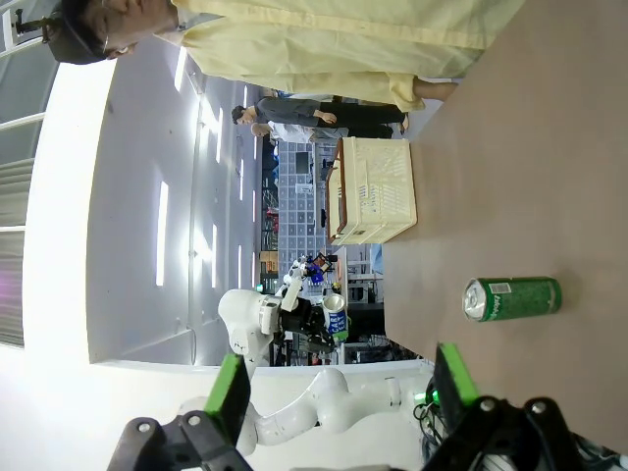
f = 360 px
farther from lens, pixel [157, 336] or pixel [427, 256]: pixel [157, 336]
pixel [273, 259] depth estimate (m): 4.85
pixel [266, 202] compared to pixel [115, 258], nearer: pixel [115, 258]
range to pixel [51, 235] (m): 1.77
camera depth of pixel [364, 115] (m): 2.71
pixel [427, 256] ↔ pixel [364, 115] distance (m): 2.15
